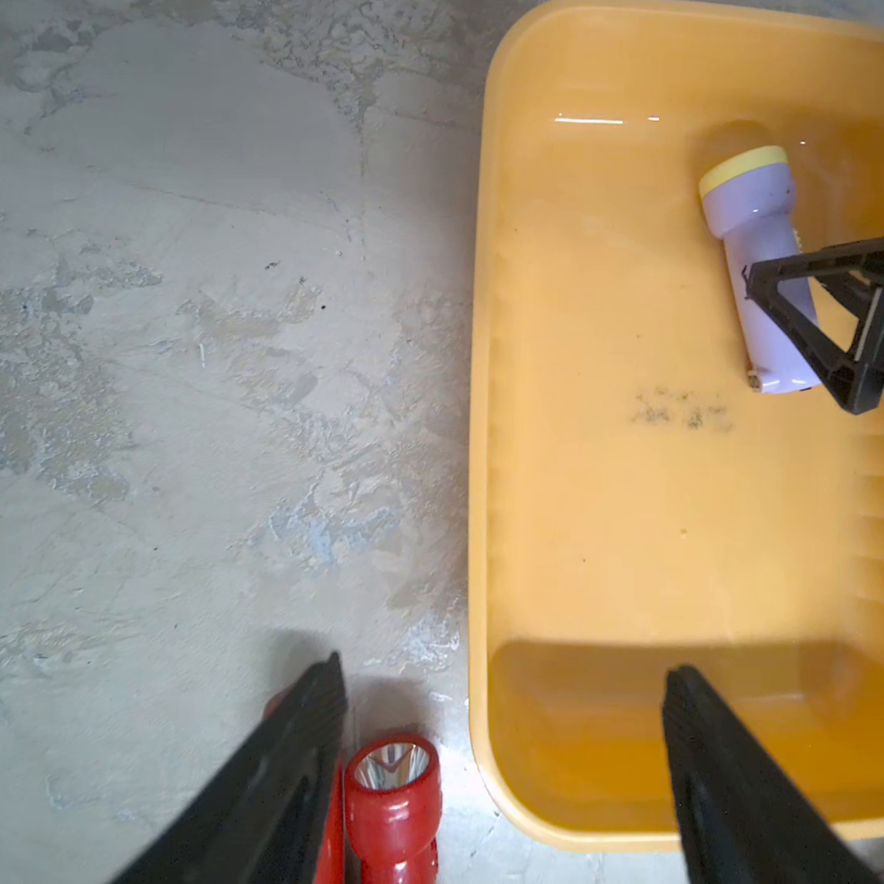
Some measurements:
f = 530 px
Operator: Depth reading at the shallow yellow-orange rectangular plastic tray located at (482, 428) (mm)? A rough figure will do.
Robot: 221 mm
Operator: Lateral shift needed to align the end effector with the shallow yellow-orange rectangular plastic tray located at (482, 428) (mm)? A rough figure will do.
Robot: left by 12 mm
